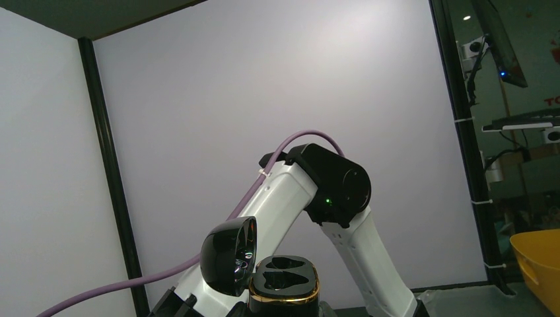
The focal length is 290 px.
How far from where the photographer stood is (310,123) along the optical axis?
0.789 meters

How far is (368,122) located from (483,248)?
422mm

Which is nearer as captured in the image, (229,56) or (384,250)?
(384,250)

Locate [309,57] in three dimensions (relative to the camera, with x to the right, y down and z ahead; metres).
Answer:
(0.073, -0.283, 0.782)

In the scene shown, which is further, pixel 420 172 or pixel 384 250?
pixel 420 172

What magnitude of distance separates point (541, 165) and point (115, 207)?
1173mm

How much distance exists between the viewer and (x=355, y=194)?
0.353 m

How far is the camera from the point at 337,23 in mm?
764

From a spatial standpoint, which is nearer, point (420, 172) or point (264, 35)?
point (420, 172)

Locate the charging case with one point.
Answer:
(284, 282)

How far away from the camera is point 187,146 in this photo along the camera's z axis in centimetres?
86.8

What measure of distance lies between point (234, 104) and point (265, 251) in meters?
0.607

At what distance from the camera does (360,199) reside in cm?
35.8

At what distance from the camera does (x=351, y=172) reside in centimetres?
35.2

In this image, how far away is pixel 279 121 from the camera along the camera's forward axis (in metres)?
0.806

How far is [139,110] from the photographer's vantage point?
900mm

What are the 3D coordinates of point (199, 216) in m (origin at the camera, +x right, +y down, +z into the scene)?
(-0.250, 0.170, 0.869)

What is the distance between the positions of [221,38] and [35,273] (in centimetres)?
75.3
